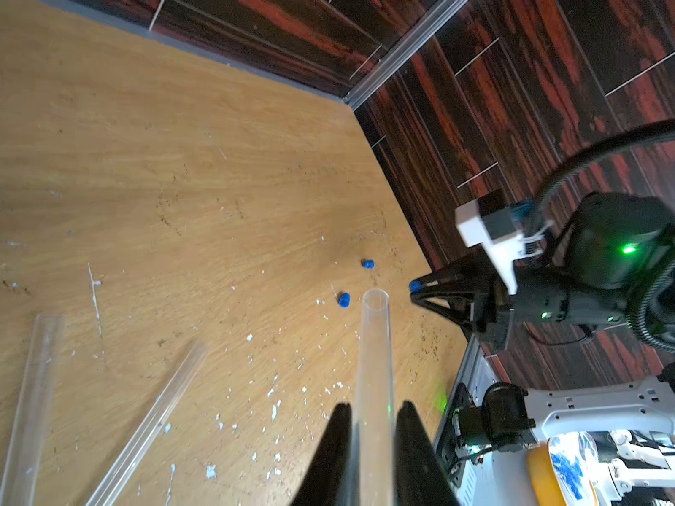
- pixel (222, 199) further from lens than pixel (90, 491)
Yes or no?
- Yes.
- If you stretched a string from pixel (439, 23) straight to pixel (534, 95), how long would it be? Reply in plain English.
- Taking depth into account, pixel (439, 23) and pixel (534, 95) are 26.9 cm apart.
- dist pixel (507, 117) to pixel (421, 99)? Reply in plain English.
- Pixel (507, 117) and pixel (421, 99) are 21.5 cm apart.
